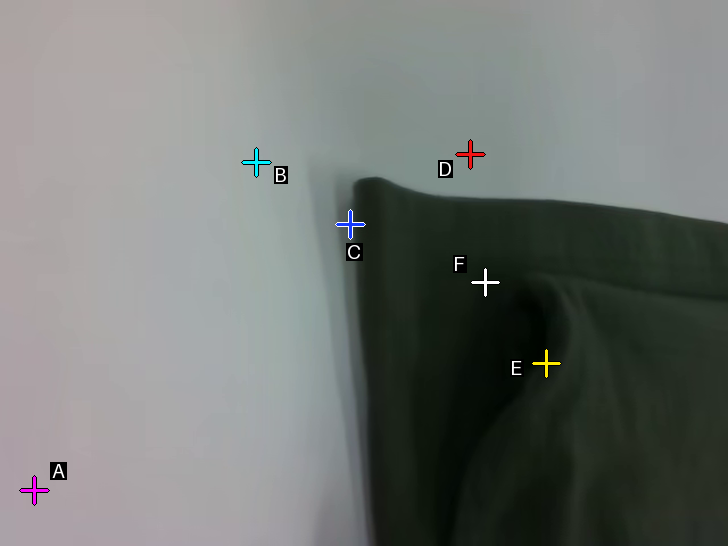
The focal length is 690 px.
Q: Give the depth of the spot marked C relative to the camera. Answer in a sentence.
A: It's roughly 21.8 cm from the lens.
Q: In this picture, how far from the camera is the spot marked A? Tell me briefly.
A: Approximately 15.8 cm.
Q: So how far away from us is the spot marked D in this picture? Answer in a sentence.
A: I'd estimate 25.0 cm.
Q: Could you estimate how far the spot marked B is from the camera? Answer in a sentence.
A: Its depth is about 20.6 cm.
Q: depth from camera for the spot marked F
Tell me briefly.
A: About 23.8 cm from the camera.
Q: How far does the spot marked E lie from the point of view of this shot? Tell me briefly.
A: 21.9 cm from the camera.
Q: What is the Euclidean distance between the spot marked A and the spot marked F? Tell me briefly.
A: Somewhere around 14.9 cm.
